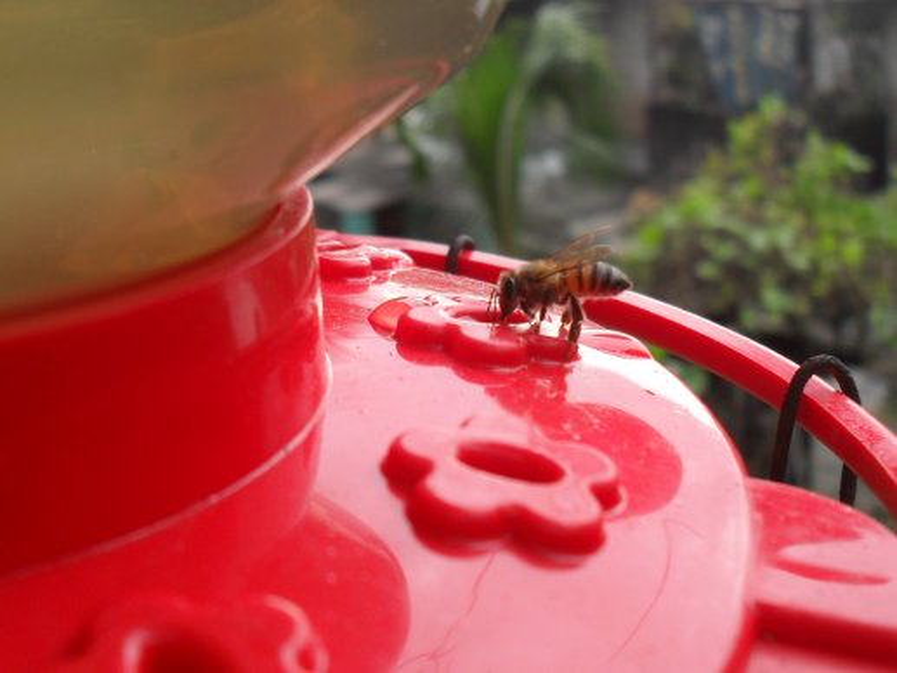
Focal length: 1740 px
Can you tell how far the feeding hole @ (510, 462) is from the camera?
0.14 meters
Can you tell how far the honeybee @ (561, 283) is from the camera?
0.17 meters
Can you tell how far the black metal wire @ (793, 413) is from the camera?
0.17 meters
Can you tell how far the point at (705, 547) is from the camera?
0.14 meters
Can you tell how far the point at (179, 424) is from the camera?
0.13 meters
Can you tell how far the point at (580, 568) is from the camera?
0.13 meters
